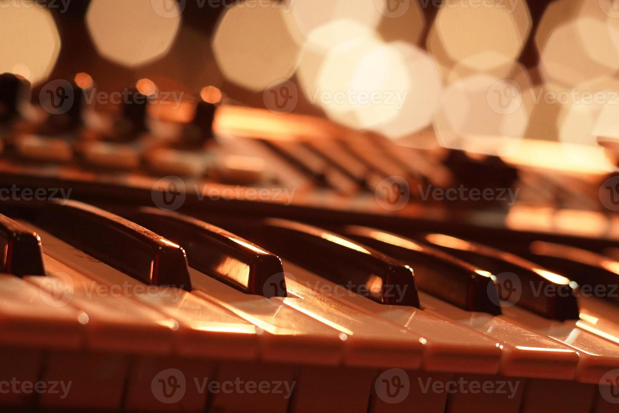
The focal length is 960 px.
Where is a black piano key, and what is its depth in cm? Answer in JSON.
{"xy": [339, 260], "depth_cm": 33.3}
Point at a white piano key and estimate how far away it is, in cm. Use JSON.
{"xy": [169, 302], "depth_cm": 26.5}
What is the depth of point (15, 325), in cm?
23.5
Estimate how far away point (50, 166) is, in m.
0.35
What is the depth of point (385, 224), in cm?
40.4
